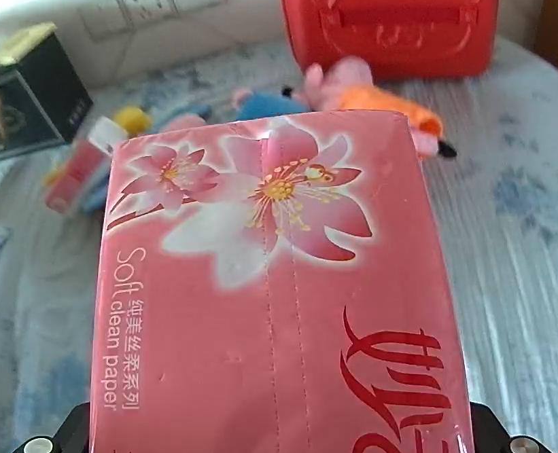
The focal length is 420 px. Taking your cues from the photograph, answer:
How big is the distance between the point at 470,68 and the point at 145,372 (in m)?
0.62

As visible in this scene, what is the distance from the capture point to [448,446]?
66 millimetres

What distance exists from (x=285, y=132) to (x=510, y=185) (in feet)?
1.46

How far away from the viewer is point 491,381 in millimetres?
331

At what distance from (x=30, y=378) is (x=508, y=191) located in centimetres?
61.4

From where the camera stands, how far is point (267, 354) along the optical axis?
0.249ft

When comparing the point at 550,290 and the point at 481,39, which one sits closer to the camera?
the point at 550,290

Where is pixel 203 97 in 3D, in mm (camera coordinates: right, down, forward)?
(-122, -211, 652)

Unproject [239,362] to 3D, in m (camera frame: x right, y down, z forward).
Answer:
(-0.007, 0.025, 0.075)

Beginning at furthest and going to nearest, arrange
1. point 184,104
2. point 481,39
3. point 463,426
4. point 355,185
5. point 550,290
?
point 184,104, point 481,39, point 550,290, point 355,185, point 463,426

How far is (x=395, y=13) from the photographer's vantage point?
0.48m

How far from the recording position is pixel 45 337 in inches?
17.27

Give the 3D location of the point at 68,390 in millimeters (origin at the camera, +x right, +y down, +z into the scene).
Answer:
(-235, 179, 396)

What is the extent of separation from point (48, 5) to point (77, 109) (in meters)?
0.21

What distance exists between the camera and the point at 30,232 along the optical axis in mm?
547

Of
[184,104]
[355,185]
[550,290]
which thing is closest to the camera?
[355,185]

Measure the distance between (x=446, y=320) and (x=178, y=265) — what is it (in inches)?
2.25

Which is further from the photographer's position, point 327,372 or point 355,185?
point 355,185

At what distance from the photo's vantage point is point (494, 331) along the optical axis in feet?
1.17

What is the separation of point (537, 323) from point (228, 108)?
0.51 m

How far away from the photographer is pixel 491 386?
0.33m

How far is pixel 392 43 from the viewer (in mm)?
515

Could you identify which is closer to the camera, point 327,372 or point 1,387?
point 327,372
